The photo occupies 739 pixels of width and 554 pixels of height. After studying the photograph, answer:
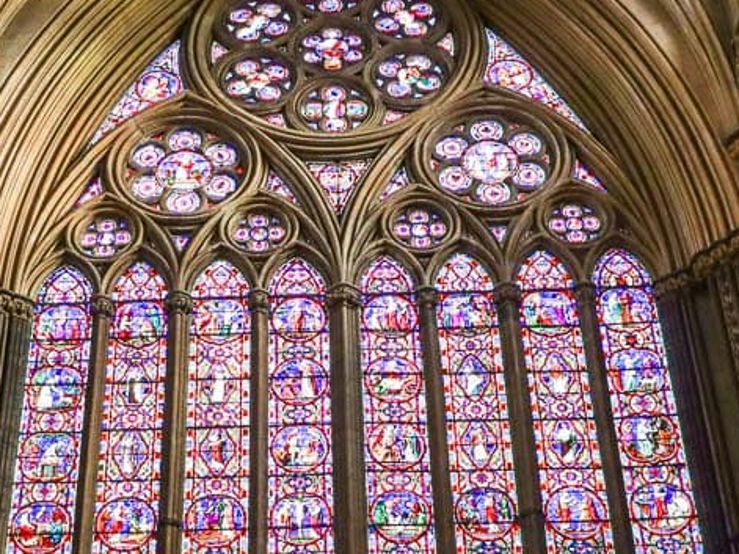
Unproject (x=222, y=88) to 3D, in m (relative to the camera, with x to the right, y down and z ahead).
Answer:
(-1.65, -2.09, 16.32)

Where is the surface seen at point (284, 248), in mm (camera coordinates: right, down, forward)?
(-871, -283, 14871)

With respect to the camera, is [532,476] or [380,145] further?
[380,145]

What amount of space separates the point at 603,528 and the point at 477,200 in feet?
13.4

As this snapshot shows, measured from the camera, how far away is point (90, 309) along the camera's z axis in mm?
14368

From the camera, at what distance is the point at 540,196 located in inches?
604

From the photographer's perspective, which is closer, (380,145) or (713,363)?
(713,363)

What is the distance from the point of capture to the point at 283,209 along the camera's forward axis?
15271 millimetres

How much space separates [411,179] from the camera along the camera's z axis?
15572 mm

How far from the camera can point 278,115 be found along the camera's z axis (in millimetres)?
16206

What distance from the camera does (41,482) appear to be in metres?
13.0

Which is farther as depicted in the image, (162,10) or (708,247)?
(162,10)

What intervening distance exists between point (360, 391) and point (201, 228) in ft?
8.73

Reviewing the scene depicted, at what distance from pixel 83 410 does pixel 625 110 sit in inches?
252

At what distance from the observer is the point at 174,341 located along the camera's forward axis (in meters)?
14.0

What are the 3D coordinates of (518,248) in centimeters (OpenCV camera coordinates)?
(151, -28, 1489)

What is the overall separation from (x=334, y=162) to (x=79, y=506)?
5.01 m

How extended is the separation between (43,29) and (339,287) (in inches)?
167

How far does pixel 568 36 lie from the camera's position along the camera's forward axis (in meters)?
16.1

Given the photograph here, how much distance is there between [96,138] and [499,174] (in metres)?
4.35

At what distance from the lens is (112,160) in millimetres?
15530
